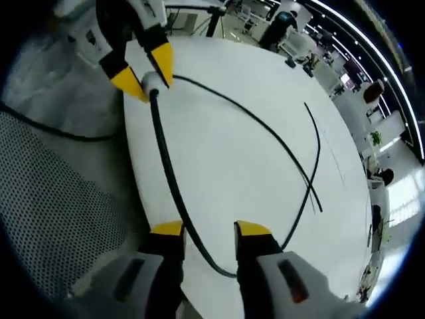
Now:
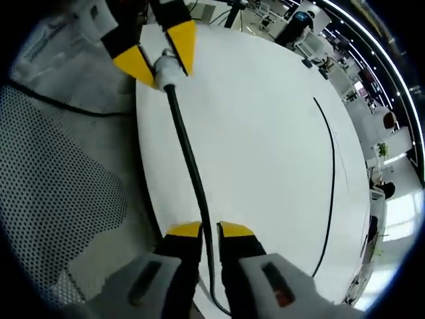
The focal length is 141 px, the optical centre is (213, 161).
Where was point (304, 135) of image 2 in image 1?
[293, 137]
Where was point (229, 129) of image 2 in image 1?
[217, 142]
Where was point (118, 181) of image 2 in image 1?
[117, 201]
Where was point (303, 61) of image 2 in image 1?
[286, 62]
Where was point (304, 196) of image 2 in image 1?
[298, 197]
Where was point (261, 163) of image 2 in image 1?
[251, 171]
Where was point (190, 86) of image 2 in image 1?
[176, 103]
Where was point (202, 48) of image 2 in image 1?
[186, 62]
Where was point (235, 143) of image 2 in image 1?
[224, 155]
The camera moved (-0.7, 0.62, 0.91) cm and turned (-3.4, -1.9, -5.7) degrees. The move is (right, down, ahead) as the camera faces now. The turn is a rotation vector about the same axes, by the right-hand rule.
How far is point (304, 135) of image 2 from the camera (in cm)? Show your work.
In image 1: (293, 137)
Lens distortion: too large to triangulate
Depth: about 28.3 cm
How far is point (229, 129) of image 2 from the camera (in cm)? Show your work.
In image 1: (217, 142)
Lens distortion: small
Corrected for the turn = (217, 142) rotated by (3.4, 1.9, 5.7) degrees = (224, 134)
Shift in x = 224 - 229 = -5 px, too small to triangulate
Depth: about 21.6 cm
